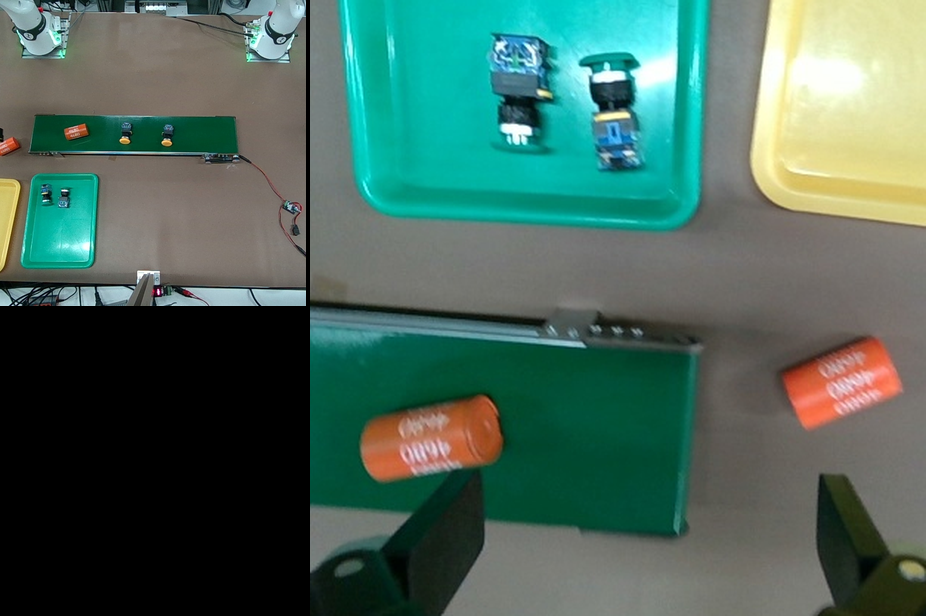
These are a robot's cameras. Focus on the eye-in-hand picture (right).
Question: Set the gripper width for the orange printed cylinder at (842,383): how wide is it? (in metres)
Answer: 0.049 metres

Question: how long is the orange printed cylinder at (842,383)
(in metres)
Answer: 0.084 metres

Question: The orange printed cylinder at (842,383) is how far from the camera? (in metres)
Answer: 0.433 metres

